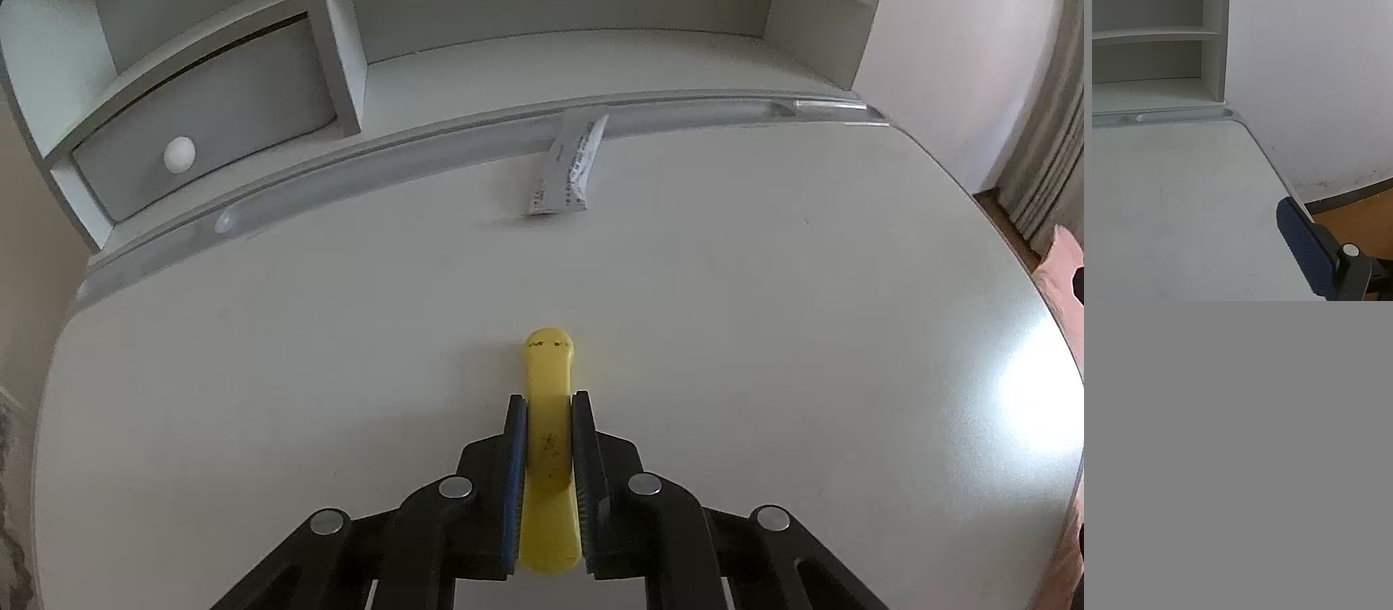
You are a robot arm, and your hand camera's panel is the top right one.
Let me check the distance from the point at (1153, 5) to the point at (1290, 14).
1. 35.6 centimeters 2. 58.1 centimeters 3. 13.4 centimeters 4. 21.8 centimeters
1
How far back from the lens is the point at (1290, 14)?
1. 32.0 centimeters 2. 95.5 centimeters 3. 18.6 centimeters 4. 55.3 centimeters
4
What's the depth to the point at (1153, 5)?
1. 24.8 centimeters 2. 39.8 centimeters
2
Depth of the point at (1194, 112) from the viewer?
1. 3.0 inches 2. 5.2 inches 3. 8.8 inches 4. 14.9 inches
4
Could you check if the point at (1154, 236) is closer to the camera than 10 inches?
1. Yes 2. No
1
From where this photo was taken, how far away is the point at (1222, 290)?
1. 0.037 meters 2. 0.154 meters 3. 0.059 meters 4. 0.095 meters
2
